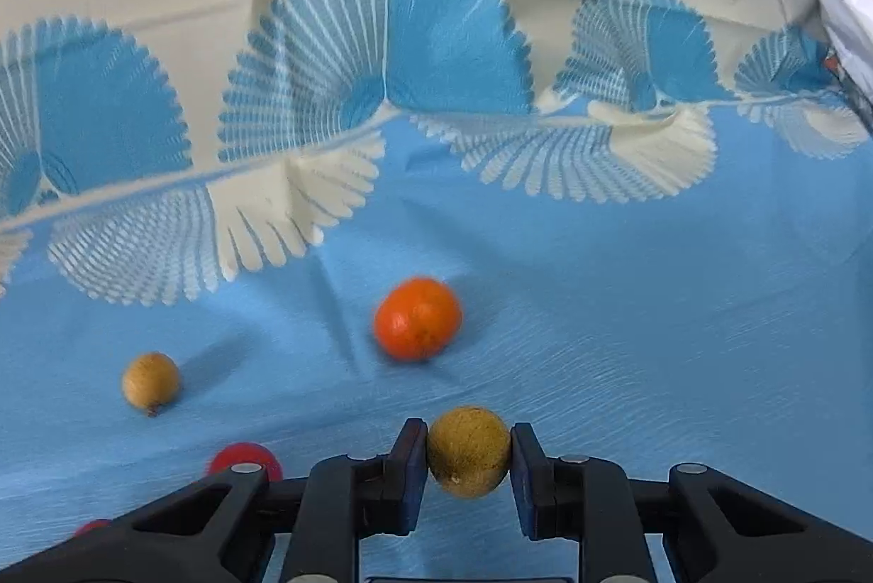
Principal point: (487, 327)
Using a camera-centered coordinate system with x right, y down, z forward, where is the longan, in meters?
(0.000, 0.033, 0.122)
